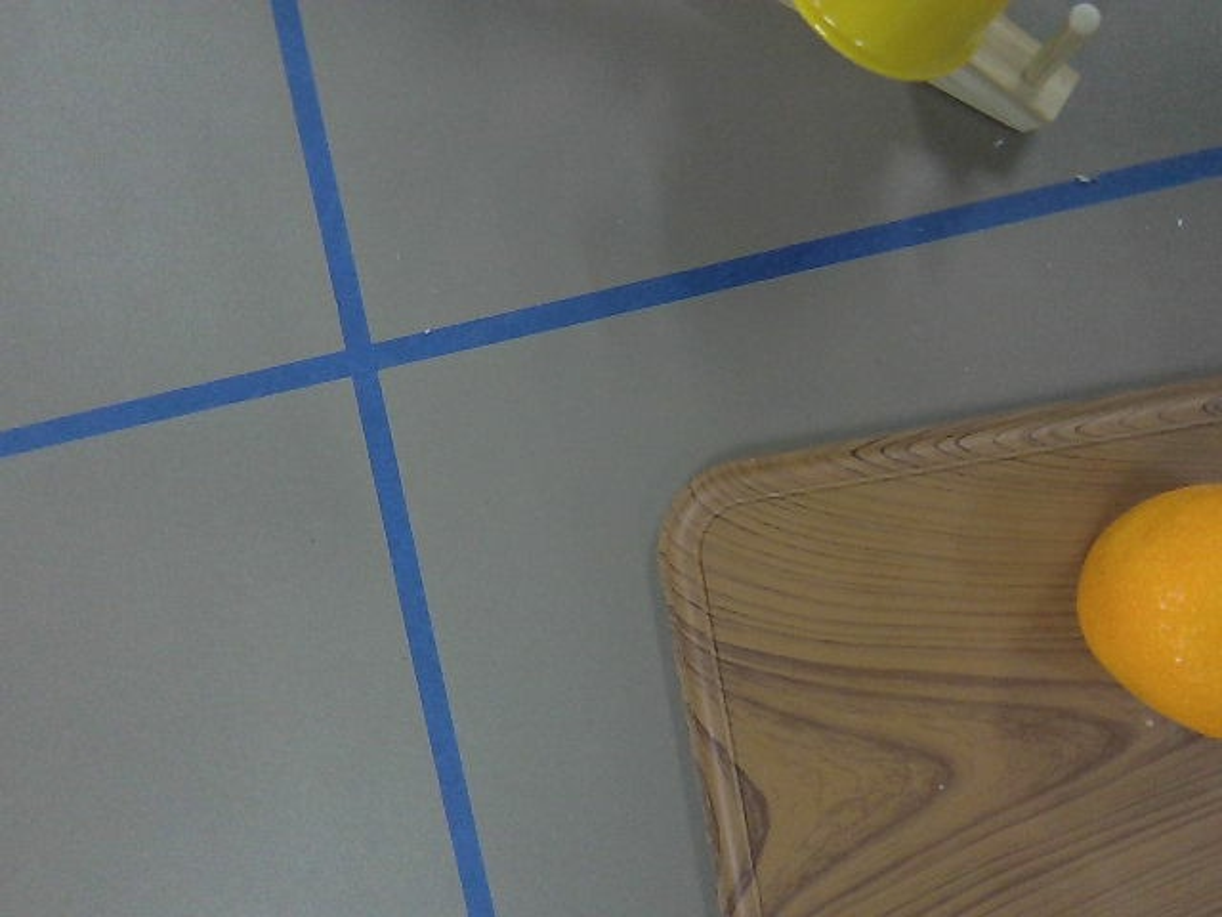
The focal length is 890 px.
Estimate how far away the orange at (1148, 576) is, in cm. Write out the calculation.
Actual span ≈ 6.1 cm
Opposite edges: (1148, 499), (1148, 705)
Apparent span = 705 - 499 = 206 px
Depth = focal length × actual span / apparent span = 890 × 6.1 / 206 = 26.4 cm
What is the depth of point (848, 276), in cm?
31.5
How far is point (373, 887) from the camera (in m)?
0.33
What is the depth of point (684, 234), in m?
0.32
